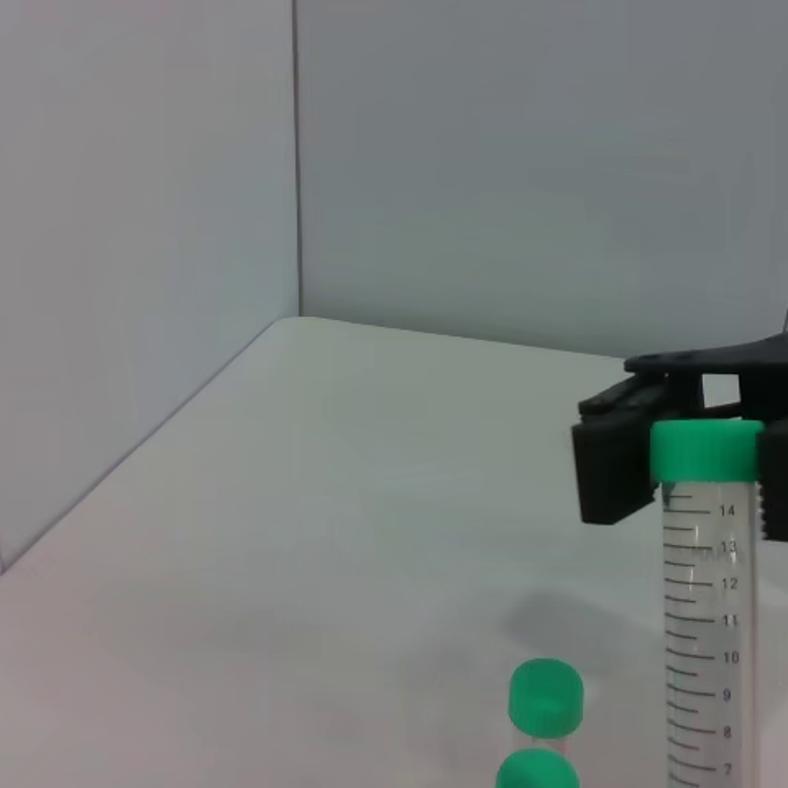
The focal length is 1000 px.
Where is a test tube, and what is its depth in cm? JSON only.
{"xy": [547, 690], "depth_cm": 27.4}
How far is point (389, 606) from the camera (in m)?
0.486
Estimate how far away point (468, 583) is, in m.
0.506
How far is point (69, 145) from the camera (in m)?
0.490
